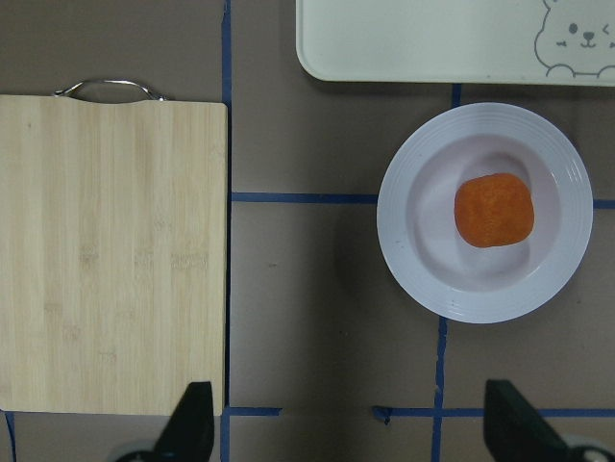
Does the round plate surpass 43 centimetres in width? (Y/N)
N

